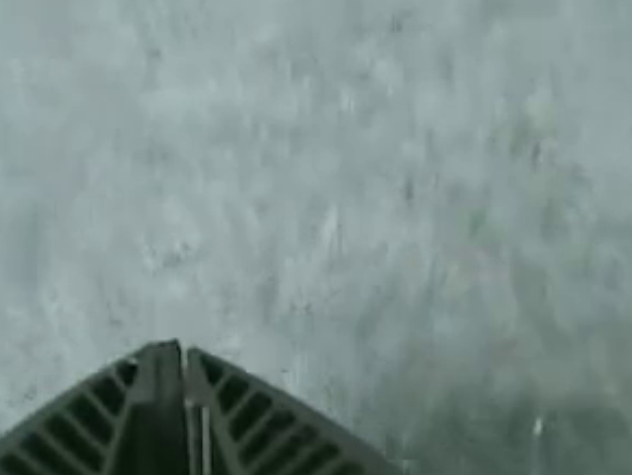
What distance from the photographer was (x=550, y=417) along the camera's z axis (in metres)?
0.208

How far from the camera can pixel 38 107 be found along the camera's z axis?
21.9 centimetres

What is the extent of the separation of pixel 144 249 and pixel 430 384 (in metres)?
0.066

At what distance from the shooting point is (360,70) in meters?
0.229

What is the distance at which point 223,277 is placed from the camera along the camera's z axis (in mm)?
210

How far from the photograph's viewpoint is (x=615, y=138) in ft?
0.755

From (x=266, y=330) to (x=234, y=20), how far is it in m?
0.075

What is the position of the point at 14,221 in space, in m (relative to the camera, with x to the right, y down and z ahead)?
(-0.065, -0.003, 0.209)

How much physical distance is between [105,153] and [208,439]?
11.2 centimetres

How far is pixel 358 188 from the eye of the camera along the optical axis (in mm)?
220

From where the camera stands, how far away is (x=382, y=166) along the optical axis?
22.2 centimetres

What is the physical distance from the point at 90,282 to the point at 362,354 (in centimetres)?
5.9

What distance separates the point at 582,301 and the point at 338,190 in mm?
56

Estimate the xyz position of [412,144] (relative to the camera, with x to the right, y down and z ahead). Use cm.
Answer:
(2.2, -2.1, 22.5)

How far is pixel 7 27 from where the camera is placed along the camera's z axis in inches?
8.84

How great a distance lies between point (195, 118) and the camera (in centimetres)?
22.2

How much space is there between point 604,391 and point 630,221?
0.039m

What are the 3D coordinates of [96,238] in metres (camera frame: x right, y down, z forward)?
(-0.047, 0.000, 0.210)
